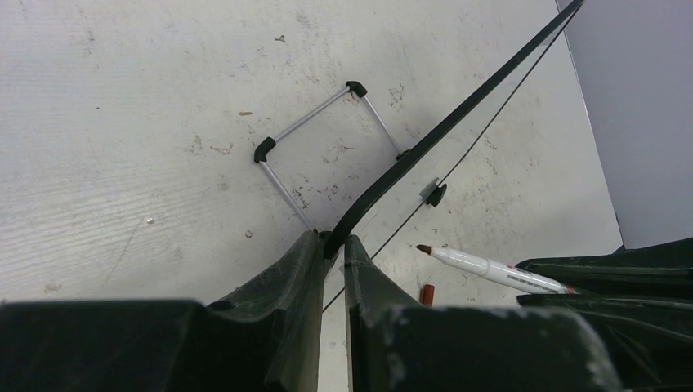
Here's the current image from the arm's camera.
The z-distance from the camera to the spot at pixel (438,34) is 49.1 centimetres.
The z-distance from the camera to the spot at pixel (180,273) is 27.2 centimetres.
The z-distance from the camera to the spot at pixel (638,156) is 72.5 centimetres.
The z-distance from the camera to the spot at pixel (79,79) is 25.4 centimetres.
The z-distance from the camera to the spot at pixel (17,50) is 23.8 centimetres.
